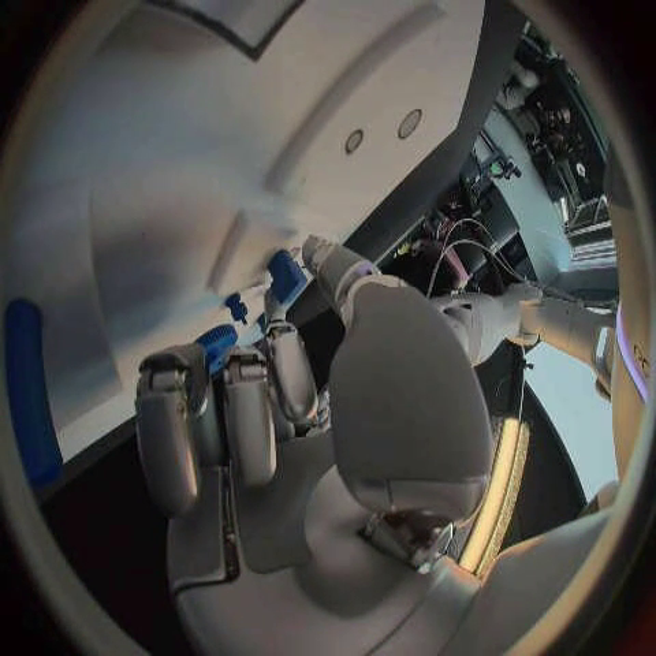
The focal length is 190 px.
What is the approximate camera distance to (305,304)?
369 mm
